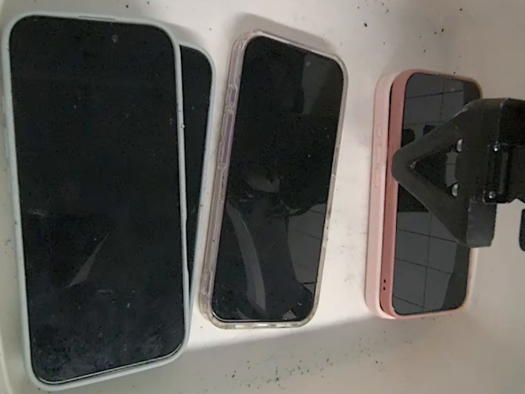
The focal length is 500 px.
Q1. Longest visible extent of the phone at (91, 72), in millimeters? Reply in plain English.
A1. In real life, the phone at (91, 72) is about 149 millimeters long.

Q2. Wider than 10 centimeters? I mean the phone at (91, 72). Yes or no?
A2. No

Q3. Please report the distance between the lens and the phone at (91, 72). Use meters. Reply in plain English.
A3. The phone at (91, 72) appears at a camera distance of 0.214 meters.

